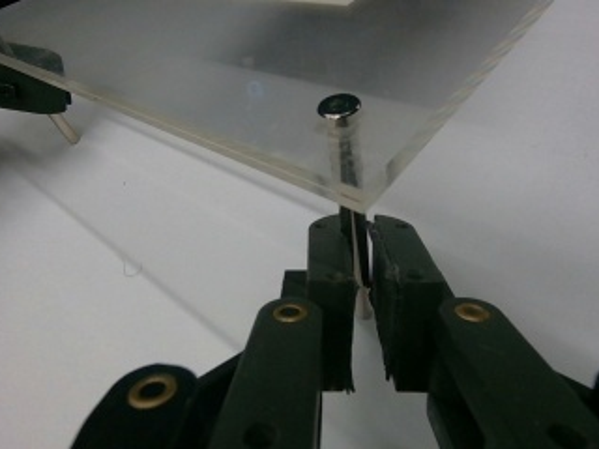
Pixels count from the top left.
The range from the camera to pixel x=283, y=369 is 5.7 centimetres.
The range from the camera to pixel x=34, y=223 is 21.3 centimetres.
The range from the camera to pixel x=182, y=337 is 14.1 centimetres.
